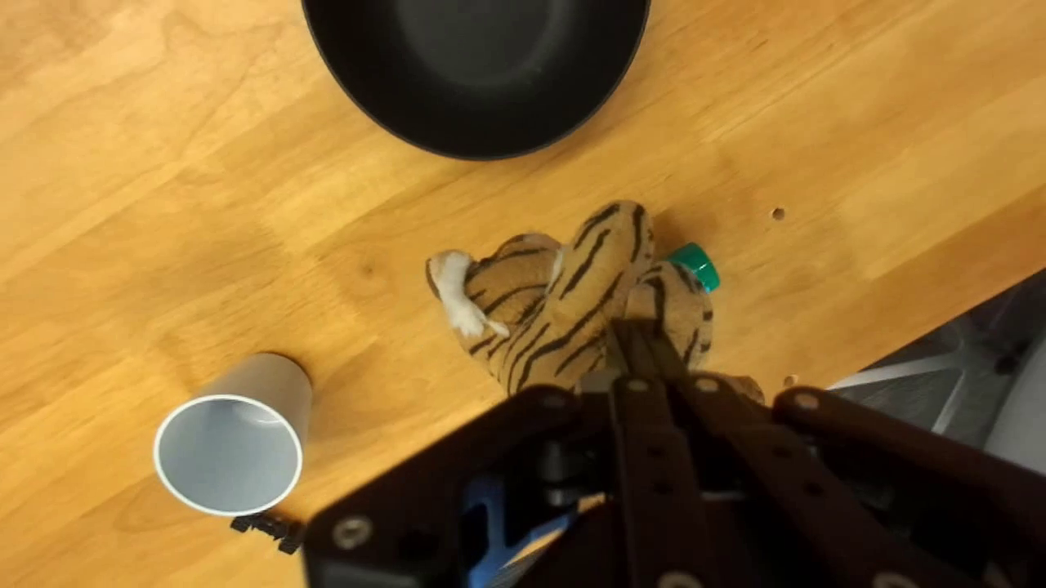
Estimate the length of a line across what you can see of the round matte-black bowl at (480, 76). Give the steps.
True span ≈ 14.4 cm
Edges: (337, 80), (619, 80)
Span in pixels = 619 - 337 = 282 px
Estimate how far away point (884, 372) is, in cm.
120.8
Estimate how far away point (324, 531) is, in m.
0.09
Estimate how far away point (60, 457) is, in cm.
41.2
